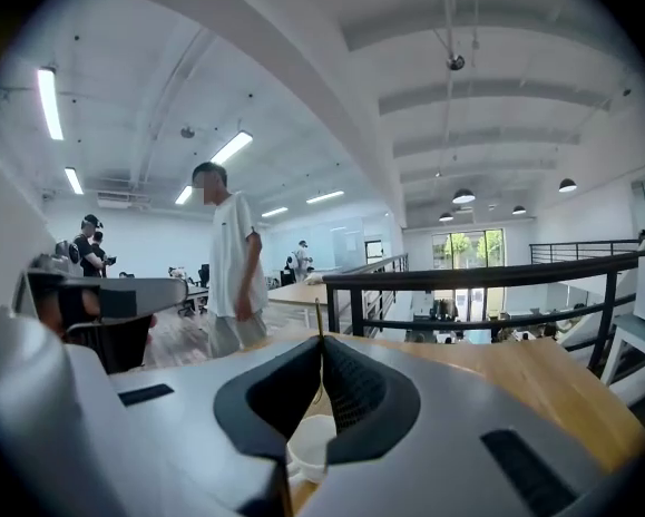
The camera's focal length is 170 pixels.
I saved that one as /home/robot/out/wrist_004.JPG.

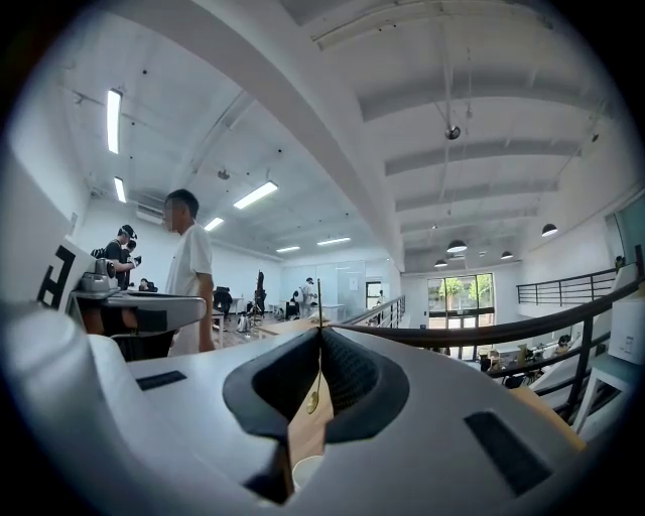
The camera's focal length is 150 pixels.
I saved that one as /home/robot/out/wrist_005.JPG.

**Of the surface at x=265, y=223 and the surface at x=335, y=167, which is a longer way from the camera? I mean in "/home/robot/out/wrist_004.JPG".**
the surface at x=265, y=223

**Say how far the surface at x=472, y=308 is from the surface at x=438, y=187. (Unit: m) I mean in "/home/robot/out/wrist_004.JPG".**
around 4.11 m

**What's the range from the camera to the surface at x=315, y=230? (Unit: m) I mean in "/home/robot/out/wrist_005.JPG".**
around 5.64 m

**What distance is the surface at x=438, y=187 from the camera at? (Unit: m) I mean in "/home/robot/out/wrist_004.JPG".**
around 4.35 m

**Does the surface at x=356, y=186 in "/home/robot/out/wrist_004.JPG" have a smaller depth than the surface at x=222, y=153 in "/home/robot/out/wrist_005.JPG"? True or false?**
false

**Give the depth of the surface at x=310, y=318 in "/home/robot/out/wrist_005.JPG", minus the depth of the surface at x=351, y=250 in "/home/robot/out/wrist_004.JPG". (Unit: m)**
-3.01 m

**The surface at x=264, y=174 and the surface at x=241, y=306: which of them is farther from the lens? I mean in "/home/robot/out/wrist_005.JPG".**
the surface at x=241, y=306

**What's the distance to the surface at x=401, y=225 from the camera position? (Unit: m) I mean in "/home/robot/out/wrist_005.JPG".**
around 4.49 m

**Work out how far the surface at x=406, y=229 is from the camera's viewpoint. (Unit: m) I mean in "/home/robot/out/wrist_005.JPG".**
around 4.44 m

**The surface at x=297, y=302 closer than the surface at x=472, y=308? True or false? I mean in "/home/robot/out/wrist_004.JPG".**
true

